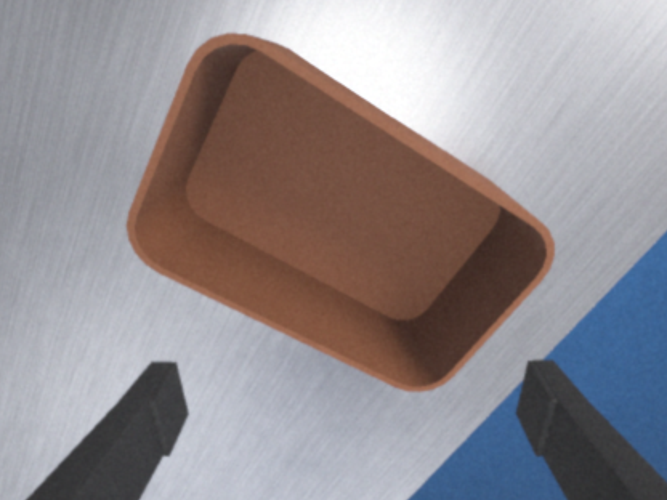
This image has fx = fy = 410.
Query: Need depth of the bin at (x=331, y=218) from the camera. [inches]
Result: 10.9
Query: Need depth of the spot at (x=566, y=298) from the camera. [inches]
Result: 11.8
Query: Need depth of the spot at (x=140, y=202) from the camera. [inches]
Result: 8.0
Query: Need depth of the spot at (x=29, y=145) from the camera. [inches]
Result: 10.6
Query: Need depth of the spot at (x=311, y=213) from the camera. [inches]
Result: 10.9
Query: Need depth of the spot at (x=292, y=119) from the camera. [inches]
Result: 10.0
